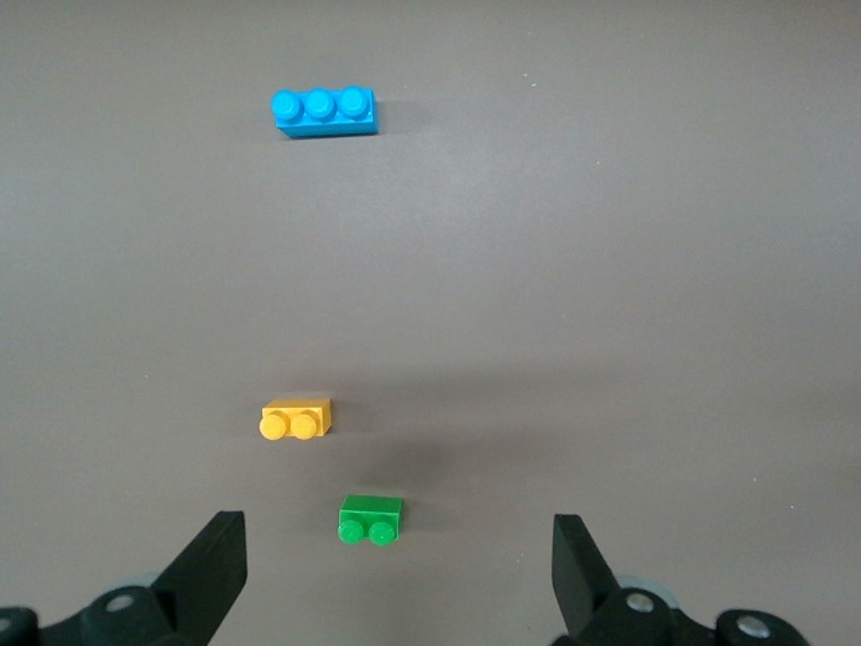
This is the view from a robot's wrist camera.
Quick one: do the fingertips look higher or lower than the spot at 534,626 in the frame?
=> higher
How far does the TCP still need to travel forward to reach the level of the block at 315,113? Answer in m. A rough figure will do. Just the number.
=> 0.34
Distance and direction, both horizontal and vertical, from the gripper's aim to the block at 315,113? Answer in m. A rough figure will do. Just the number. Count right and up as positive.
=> [-0.10, 0.23]
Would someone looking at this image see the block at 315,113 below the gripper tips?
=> no
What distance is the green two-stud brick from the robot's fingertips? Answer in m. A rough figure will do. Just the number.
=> 0.40
